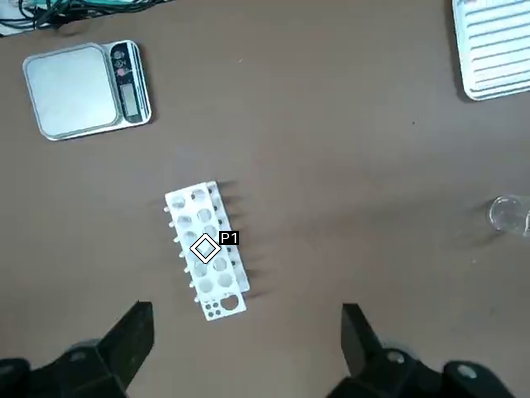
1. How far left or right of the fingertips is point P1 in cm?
left: 9.7
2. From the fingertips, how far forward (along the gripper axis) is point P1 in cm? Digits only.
36.2
